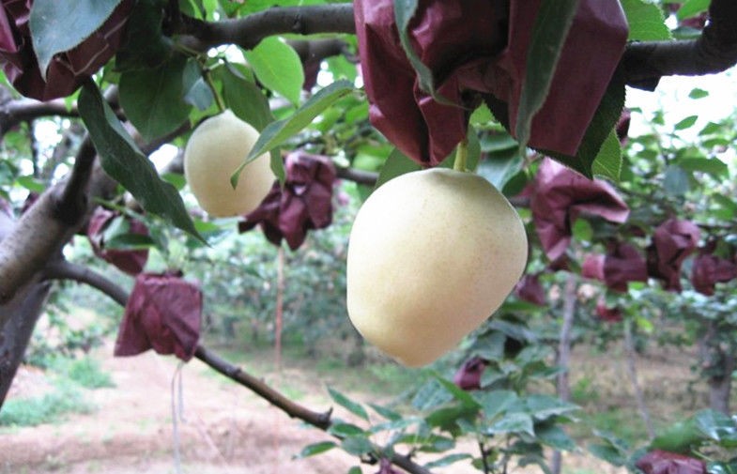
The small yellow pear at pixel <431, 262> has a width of 81 millimetres.
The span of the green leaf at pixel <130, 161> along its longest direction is 101 millimetres.
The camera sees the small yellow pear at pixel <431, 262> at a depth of 444 millimetres.
